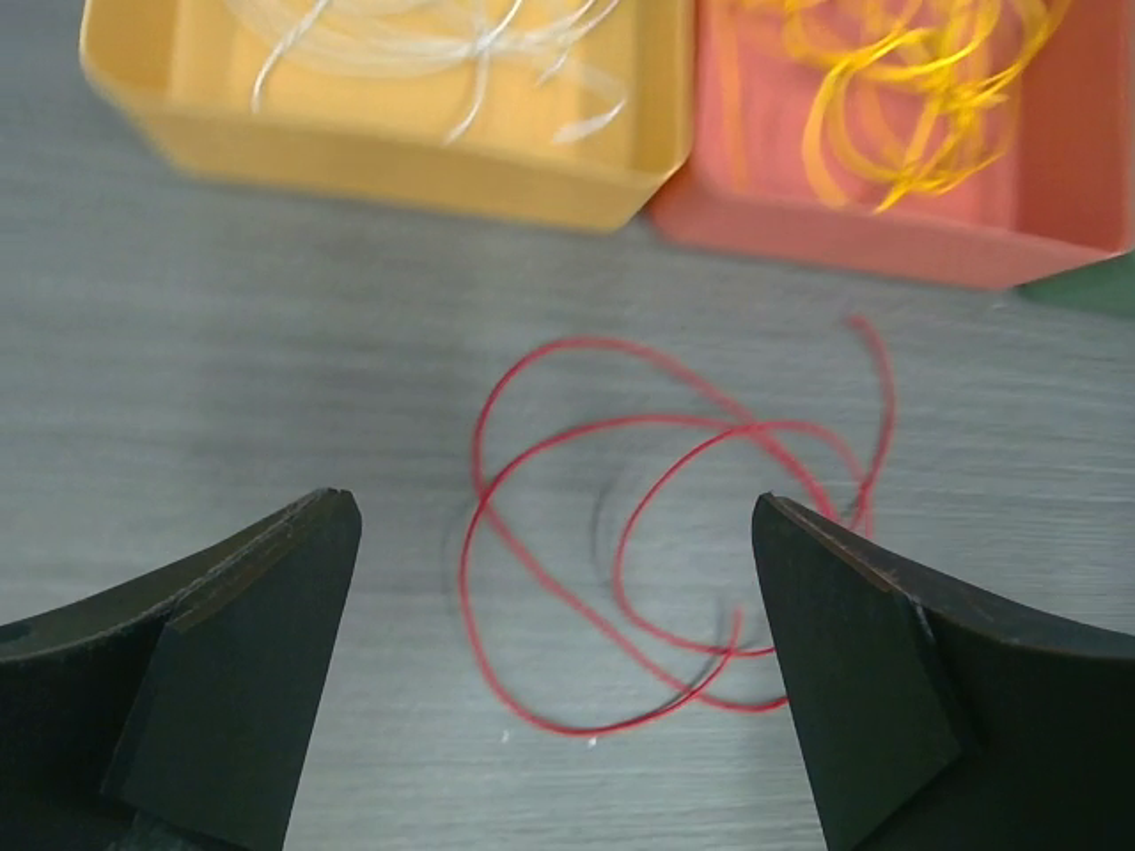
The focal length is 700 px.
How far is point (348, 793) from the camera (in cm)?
25.2
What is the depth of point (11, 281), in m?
0.240
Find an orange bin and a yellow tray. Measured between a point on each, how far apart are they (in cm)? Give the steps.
Orange bin: at (1047, 211), depth ≈ 30.4 cm
Yellow tray: at (174, 62), depth ≈ 25.0 cm
Difference in the image plane ≈ 35.6 cm
Depth difference = 30.4 − 25.0 = 5.4 cm
Distance = √(difference in the image plane² + depth difference²) = √(35.6² + 5.4²) = 36.0 cm
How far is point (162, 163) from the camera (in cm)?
25.2
